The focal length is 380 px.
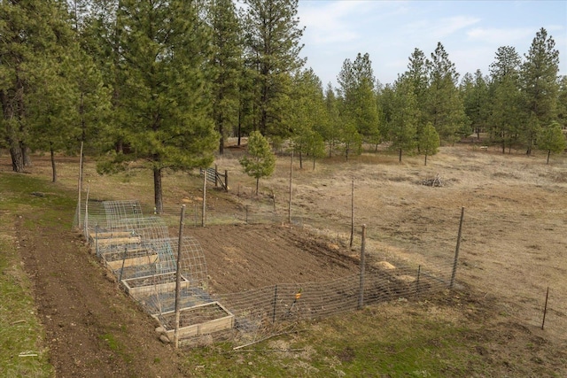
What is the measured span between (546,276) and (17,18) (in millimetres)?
31206

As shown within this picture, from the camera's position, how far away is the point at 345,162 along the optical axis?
152 ft

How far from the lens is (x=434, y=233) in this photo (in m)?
22.3

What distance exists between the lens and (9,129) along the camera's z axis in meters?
24.1

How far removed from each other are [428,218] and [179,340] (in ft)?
68.6

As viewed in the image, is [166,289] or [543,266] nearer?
[166,289]

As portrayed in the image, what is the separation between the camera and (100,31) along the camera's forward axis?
27094mm

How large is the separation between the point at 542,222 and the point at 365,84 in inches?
1249

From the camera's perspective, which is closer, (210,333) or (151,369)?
(151,369)

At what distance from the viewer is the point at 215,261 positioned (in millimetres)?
14375

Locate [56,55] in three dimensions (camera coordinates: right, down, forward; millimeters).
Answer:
(-16037, -9441, 26625)

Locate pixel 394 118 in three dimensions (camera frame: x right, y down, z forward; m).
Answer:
(14.30, -9.12, 48.53)

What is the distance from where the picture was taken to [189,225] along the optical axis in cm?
1908

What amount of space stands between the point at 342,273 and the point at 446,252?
716cm

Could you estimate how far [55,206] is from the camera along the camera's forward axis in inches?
783

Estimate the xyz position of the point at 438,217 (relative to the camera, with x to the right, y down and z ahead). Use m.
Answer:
(10.74, 1.96, 26.06)

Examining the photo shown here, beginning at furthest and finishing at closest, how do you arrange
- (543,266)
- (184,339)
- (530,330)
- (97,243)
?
(543,266) → (97,243) → (530,330) → (184,339)

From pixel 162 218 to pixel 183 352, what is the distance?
39.2 feet

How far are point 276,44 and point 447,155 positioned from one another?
2867 cm

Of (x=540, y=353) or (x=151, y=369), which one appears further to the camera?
(x=540, y=353)

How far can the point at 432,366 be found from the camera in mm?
9094

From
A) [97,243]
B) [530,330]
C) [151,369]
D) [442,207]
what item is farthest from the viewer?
[442,207]

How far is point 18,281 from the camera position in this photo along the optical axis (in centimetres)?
1076
